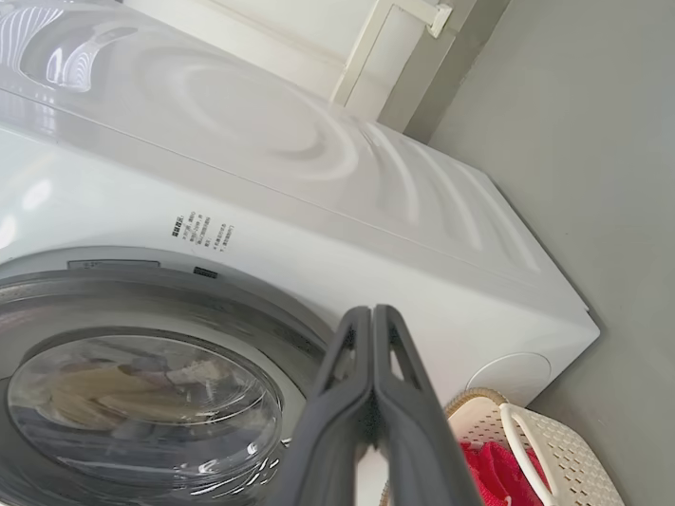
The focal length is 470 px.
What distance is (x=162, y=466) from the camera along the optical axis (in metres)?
0.630

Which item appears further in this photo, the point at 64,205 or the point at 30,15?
the point at 30,15

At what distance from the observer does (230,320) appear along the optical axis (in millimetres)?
409

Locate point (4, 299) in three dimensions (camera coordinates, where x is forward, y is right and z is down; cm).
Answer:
(37.8, -26.6, 3.7)

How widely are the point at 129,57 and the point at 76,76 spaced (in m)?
0.101

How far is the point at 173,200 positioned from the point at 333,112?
0.399 meters

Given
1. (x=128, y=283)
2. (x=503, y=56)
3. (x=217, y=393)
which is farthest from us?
(x=503, y=56)

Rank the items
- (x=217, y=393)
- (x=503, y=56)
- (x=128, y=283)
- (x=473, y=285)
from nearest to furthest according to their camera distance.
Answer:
(x=128, y=283), (x=473, y=285), (x=217, y=393), (x=503, y=56)

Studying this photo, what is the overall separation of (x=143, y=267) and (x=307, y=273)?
0.140 meters

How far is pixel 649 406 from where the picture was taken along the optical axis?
1.520 feet

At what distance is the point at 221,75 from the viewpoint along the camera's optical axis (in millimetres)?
623

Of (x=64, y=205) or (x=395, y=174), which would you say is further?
(x=395, y=174)

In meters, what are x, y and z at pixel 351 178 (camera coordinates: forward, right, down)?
(0.542, 0.016, -0.087)

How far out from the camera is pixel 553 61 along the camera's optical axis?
2.597ft

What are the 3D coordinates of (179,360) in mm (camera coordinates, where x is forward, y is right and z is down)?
(498, -166, 113)

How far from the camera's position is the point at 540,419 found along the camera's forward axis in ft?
1.539

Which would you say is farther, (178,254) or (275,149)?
(275,149)

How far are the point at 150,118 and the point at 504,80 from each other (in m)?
0.747

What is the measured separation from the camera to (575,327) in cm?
50.6

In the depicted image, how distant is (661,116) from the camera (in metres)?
0.547

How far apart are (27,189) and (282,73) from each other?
0.976m

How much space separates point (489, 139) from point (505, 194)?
0.163 m

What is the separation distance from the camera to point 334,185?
0.503 meters
